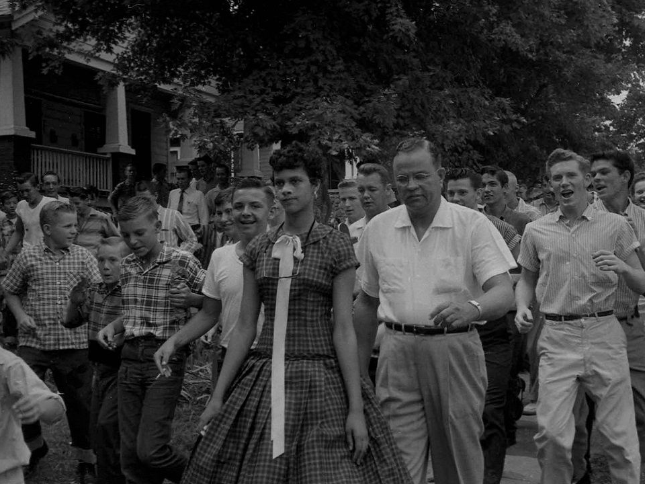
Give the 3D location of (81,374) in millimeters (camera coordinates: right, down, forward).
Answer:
(-1729, 953, 7112)

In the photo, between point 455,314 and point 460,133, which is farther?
point 460,133

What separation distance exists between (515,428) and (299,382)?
3551mm

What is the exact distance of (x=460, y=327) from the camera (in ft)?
16.0

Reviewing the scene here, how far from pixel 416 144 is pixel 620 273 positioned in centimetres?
140

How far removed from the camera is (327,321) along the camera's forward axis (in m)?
4.58

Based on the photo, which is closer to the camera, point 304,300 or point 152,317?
point 304,300

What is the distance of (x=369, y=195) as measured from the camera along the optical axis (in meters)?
7.71

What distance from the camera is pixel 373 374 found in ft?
23.7

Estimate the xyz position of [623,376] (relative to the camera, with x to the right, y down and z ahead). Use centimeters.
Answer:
(174, 78, 564)

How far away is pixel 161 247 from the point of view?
5.99 metres

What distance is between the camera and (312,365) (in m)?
4.48

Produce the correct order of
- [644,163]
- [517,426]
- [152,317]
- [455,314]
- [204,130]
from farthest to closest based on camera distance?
[644,163] → [204,130] → [517,426] → [152,317] → [455,314]

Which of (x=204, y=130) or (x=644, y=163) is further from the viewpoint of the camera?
(x=644, y=163)

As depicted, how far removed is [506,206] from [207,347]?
388 centimetres

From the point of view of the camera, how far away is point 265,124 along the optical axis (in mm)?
15437

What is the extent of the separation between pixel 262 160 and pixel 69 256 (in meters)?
22.7

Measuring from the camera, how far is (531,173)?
26.0m

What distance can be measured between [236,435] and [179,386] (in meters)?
1.32

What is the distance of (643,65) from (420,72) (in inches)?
488

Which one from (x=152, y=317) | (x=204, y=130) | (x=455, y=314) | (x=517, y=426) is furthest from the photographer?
(x=204, y=130)

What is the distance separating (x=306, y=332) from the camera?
4.52m

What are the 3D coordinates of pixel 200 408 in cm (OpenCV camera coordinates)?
(-110, 150, 894)
